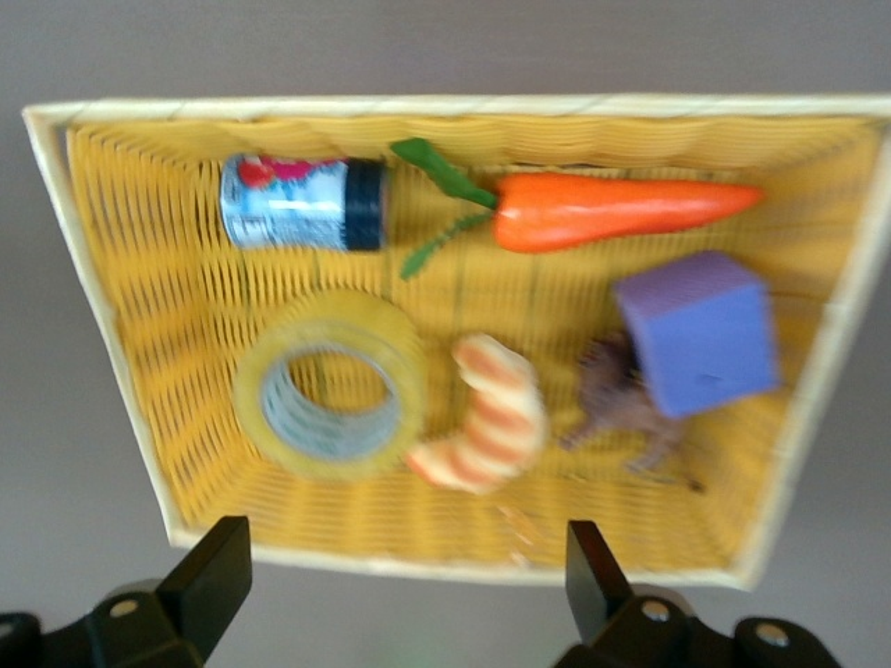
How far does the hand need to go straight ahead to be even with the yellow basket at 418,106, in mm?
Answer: about 78 mm
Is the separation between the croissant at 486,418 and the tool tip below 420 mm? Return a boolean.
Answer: true
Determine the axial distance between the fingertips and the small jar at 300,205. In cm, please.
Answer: about 11.0 cm
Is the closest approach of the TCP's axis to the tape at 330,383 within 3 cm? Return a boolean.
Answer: false
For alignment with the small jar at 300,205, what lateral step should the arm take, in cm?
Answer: 6.0 cm left
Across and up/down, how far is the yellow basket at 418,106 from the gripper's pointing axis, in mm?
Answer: 1 mm left and 148 mm up
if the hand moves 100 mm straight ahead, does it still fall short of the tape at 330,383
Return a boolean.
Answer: true
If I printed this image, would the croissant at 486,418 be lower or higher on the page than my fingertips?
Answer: higher
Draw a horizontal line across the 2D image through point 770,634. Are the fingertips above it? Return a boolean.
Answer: true
